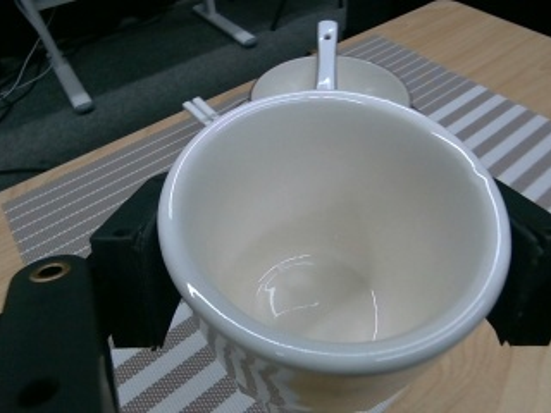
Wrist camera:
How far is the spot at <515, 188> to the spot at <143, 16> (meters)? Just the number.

2.146

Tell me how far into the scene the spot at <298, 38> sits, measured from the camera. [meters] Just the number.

1.785

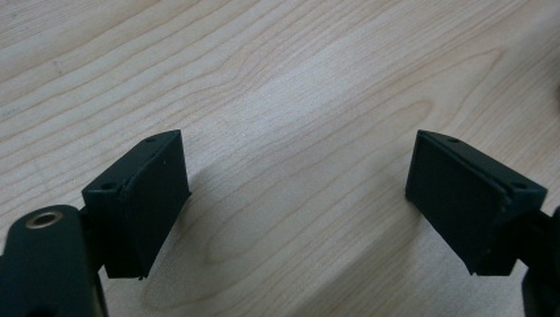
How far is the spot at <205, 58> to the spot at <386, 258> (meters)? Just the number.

0.106

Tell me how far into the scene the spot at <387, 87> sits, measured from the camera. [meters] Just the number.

0.119

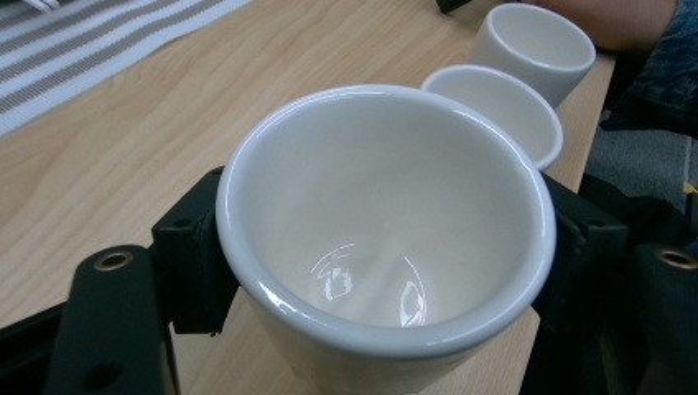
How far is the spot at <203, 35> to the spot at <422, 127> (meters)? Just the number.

0.227

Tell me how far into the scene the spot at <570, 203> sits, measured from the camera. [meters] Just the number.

0.082

